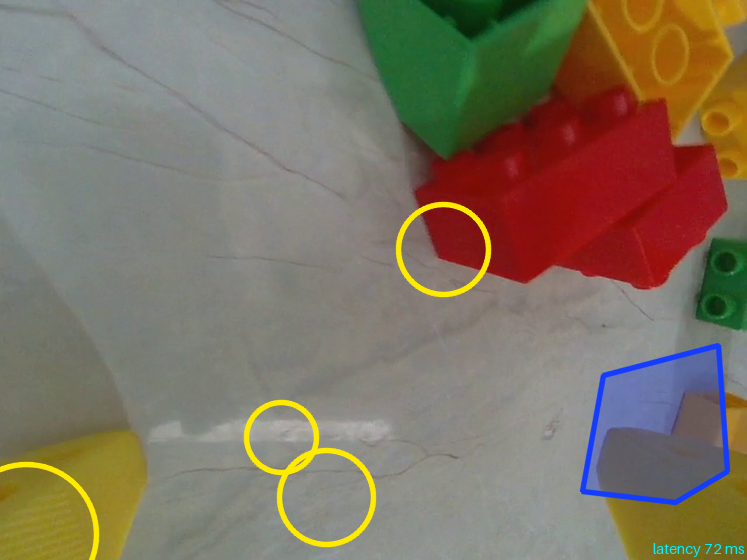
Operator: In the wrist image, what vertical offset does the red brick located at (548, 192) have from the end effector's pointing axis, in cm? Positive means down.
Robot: -4.9
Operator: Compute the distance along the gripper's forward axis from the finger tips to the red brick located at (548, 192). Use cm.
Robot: 1.8
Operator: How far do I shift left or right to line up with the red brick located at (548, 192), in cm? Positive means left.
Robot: -3.4
